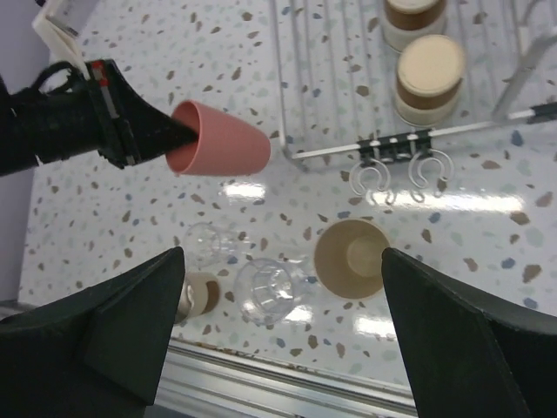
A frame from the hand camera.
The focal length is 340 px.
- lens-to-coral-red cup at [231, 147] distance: 36.3 centimeters.
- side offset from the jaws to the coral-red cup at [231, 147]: 5.7 centimeters to the left.
